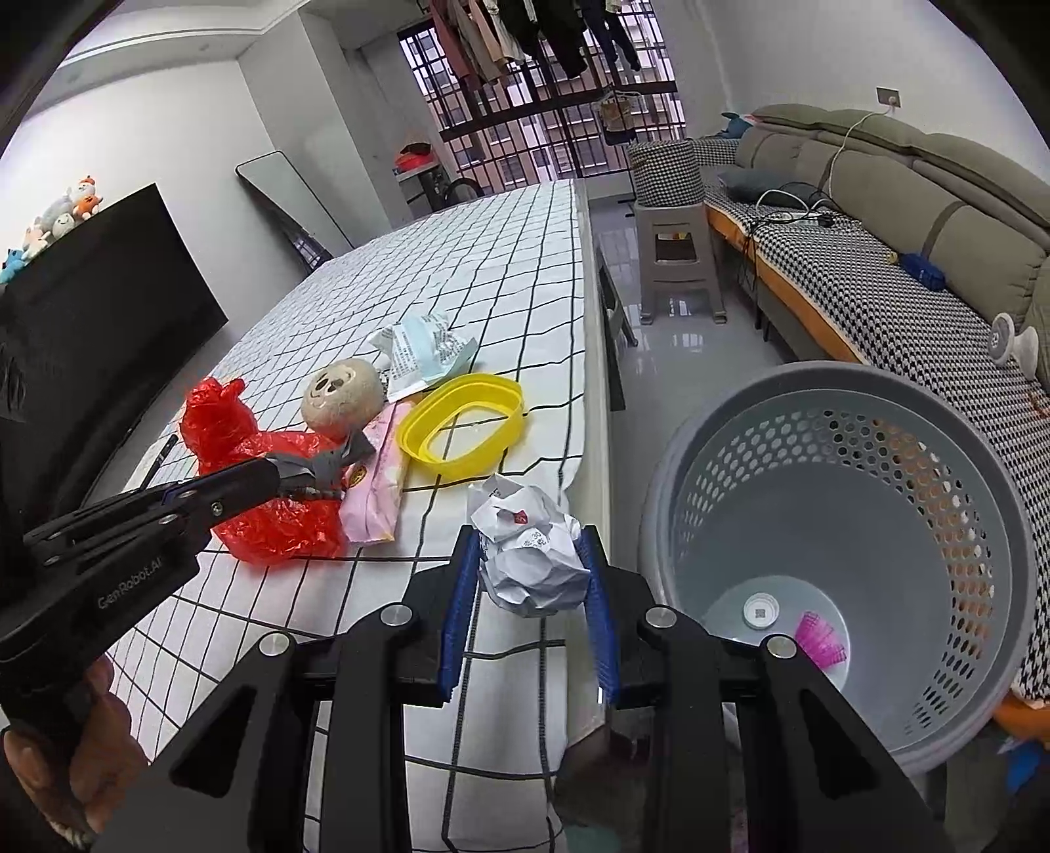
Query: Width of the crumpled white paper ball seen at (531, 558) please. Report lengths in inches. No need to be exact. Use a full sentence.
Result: A grasp on the crumpled white paper ball seen at (531, 558) requires a jaw opening of about 1 in.
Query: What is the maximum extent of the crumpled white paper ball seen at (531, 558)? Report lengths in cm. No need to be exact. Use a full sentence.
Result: At full length, the crumpled white paper ball seen at (531, 558) measures close to 4 cm.
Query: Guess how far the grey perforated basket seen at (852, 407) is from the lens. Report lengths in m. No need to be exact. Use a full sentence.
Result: From where the picture was taken, the grey perforated basket seen at (852, 407) is about 0.22 m away.
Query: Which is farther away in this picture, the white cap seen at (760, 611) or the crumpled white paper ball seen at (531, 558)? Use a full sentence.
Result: Between the white cap seen at (760, 611) and the crumpled white paper ball seen at (531, 558), the greater distance from the camera belongs to the white cap.
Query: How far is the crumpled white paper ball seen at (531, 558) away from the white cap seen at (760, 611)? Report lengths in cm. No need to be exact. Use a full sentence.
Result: From the crumpled white paper ball seen at (531, 558) to the white cap seen at (760, 611) it is 37 cm.
